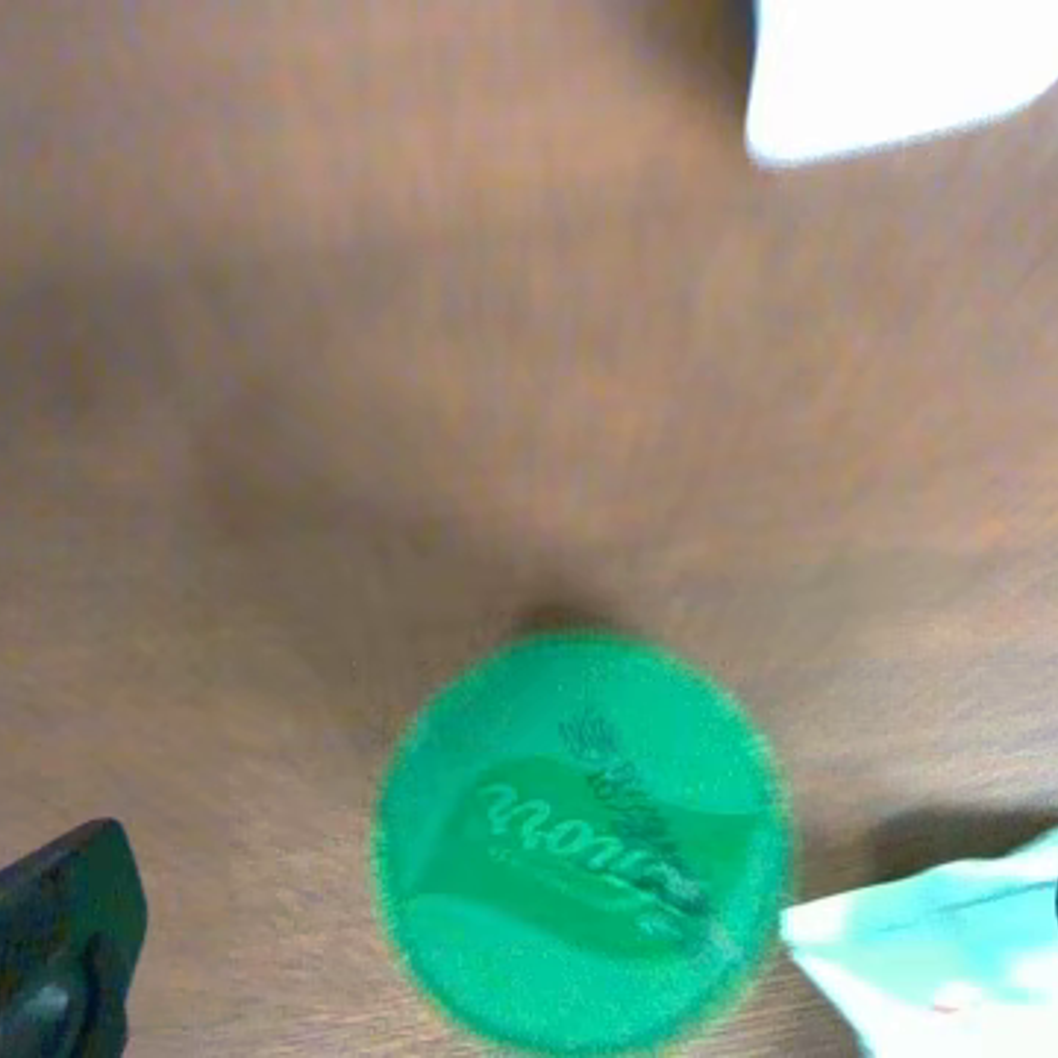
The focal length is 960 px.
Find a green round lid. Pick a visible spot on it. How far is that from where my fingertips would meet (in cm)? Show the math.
Where the fingertips would meet: pixel (598, 868), depth ≈ 9.5 cm
Green round lid: pixel (583, 812), depth ≈ 13.2 cm
Ahead = object depth - fingertip depth = 13.2 - 9.5 = 3.7 cm
Right of the fingertips ≈ -0.2 cm
Down from the fingertips ≈ 0.5 cm
Straight-line distance = √(ahead² + right² + down²) = √(3.7² + (-0.2)² + 0.5²) = 3.7 cm
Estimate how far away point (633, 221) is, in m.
0.227
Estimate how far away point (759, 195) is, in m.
0.228
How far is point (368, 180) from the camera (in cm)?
22.8
